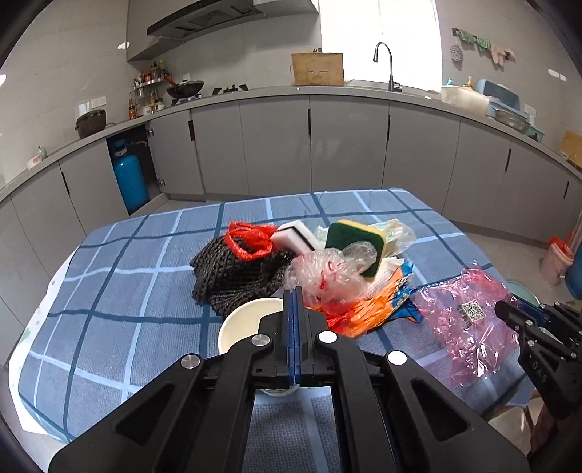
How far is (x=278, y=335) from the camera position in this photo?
0.285 feet

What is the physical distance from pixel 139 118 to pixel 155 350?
1.740 meters

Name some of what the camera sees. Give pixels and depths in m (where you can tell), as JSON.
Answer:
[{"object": "white paper cup", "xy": [244, 324], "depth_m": 0.171}, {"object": "orange wrapper", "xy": [367, 309], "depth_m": 0.224}, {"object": "green-yellow sponge", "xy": [344, 235], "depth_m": 0.250}, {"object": "black net", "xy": [233, 277]}, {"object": "red bag", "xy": [247, 240], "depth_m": 0.263}, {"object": "blue gas cylinder", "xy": [129, 178], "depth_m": 1.382}]

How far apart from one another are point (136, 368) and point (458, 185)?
1.527m

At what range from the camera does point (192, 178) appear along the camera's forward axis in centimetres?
154.6

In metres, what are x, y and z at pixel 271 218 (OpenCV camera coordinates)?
(-0.033, -0.040, 0.439)

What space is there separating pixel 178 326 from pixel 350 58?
1.850 metres

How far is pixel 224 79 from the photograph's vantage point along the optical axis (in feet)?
5.018

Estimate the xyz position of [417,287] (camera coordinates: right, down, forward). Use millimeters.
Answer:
(185, 70, 282)

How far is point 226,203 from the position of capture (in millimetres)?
504

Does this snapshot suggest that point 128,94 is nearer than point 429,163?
No

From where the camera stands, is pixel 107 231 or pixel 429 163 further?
pixel 429 163

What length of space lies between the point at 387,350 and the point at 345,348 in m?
0.187

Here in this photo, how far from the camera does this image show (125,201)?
141.0cm

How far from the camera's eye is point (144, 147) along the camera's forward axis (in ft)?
4.923

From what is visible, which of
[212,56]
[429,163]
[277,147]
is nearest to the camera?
[429,163]

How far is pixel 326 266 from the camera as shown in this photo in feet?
0.701

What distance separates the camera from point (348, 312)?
219mm
